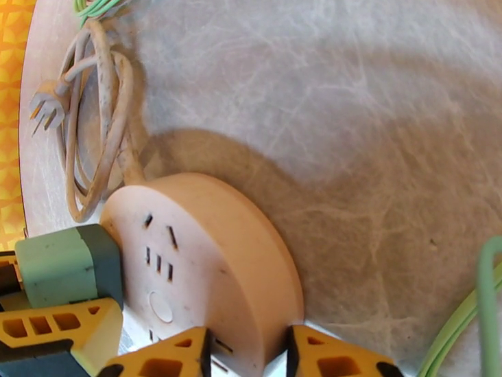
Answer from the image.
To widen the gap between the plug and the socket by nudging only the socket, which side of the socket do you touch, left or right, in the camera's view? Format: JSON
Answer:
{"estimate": "left"}
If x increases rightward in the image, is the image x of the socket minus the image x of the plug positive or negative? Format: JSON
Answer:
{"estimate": "positive"}
